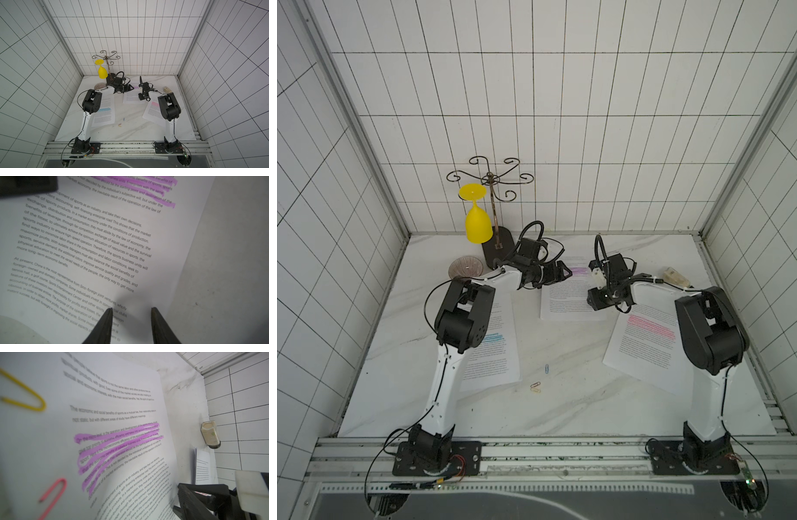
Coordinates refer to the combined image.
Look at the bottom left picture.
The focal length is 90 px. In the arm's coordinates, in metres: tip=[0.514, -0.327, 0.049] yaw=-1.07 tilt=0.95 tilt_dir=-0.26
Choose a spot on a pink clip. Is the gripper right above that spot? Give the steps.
Pink clip: at (62, 486)
Going straight down, the gripper lands at: (124, 483)
Gap right in the image ≈ -0.060 m
Gap up in the image ≈ 0.010 m (as if seen from straight overhead; perspective puts the point's pixel below the landing spot)
Image right, in the arm's axes = (cos(yaw), sin(yaw)) = (cos(-1.07), sin(-1.07)) = (0.480, -0.877)
Image up, in the arm's axes = (-sin(yaw), cos(yaw)) = (0.877, 0.480)
Move = gap right * image right + gap up * image up = -0.060 * (0.480, -0.877) + 0.010 * (0.877, 0.480) = (-0.020, 0.057) m
Target = tip + move = (0.514, -0.327) + (-0.020, 0.057) = (0.494, -0.270) m
Length of the move = sqrt((-0.020)^2 + 0.057^2) = 0.060 m
Lined up (within 0.02 m)? 0.060 >= 0.02, so no
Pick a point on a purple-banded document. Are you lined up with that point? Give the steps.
Purple-banded document: at (116, 410)
Going straight down, the gripper lands at: (124, 483)
Gap right in the image ≈ -0.017 m
Gap up in the image ≈ 0.081 m
Image right, in the arm's axes = (cos(yaw), sin(yaw)) = (cos(-1.07), sin(-1.07)) = (0.480, -0.877)
Image up, in the arm's axes = (-sin(yaw), cos(yaw)) = (0.877, 0.480)
Move = gap right * image right + gap up * image up = -0.017 * (0.480, -0.877) + 0.081 * (0.877, 0.480) = (0.063, 0.054) m
Target = tip + move = (0.514, -0.327) + (0.063, 0.054) = (0.577, -0.273) m
Length of the move = sqrt(0.063^2 + 0.054^2) = 0.083 m
Lined up (within 0.02 m)? 0.083 >= 0.02, so no
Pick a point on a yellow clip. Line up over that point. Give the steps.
Yellow clip: at (34, 393)
Going straight down, the gripper lands at: (124, 483)
Gap right in the image ≈ -0.082 m
Gap up in the image ≈ 0.073 m
Image right, in the arm's axes = (cos(yaw), sin(yaw)) = (cos(-1.07), sin(-1.07)) = (0.480, -0.877)
Image up, in the arm's axes = (-sin(yaw), cos(yaw)) = (0.877, 0.480)
Move = gap right * image right + gap up * image up = -0.082 * (0.480, -0.877) + 0.073 * (0.877, 0.480) = (0.025, 0.107) m
Target = tip + move = (0.514, -0.327) + (0.025, 0.107) = (0.539, -0.220) m
Length of the move = sqrt(0.025^2 + 0.107^2) = 0.110 m
Lined up to begin with (within 0.02 m)? 0.110 >= 0.02, so no
